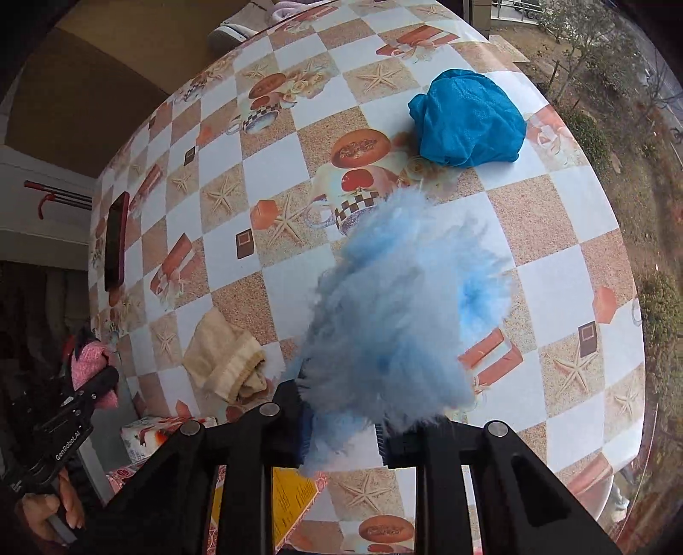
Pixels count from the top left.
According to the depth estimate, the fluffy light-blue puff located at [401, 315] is 78 millimeters from the camera.
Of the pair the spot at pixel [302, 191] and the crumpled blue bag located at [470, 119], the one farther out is the spot at pixel [302, 191].
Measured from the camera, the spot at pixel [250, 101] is 247 millimeters away.
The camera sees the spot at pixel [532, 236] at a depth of 161 millimeters.
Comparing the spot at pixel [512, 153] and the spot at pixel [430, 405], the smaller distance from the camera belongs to the spot at pixel [430, 405].
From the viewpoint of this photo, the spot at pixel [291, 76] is 234 millimeters away.
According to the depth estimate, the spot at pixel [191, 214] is 258 millimeters from the camera.
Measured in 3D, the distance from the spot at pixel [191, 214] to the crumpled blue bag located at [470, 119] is 290 millimeters.
